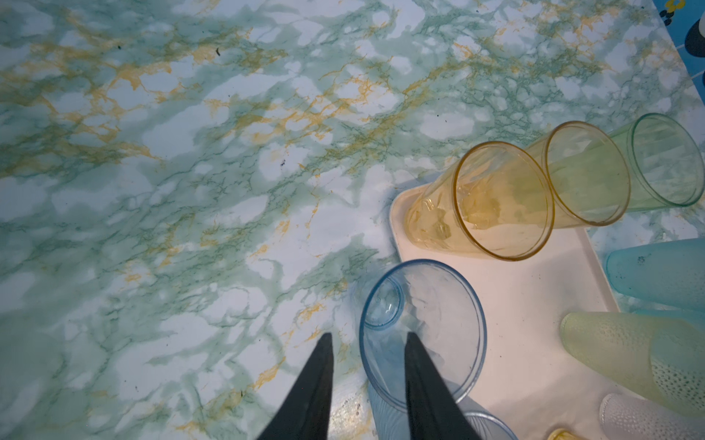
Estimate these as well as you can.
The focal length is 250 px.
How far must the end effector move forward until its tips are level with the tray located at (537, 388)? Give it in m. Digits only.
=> 0.112
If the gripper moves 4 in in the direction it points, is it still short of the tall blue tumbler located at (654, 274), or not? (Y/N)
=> Y.
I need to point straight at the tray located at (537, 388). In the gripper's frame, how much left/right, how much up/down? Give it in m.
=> 0.212 to the right / 0.235 down
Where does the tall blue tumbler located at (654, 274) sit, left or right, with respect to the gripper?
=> right
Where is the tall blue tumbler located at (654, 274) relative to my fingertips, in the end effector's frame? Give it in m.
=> 0.353 to the right / 0.116 down / 0.169 forward
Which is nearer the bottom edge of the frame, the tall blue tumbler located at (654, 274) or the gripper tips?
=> The gripper tips.
